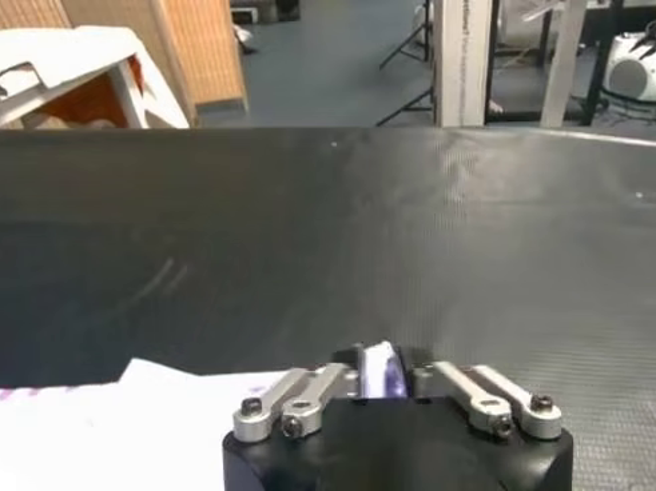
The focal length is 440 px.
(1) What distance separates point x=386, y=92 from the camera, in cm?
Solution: 275.7
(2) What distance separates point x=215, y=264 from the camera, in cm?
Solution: 34.1
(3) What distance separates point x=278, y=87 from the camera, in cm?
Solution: 303.3
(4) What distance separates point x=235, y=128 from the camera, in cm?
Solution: 53.1
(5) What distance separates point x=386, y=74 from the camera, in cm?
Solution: 302.4
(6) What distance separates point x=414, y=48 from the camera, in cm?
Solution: 335.3
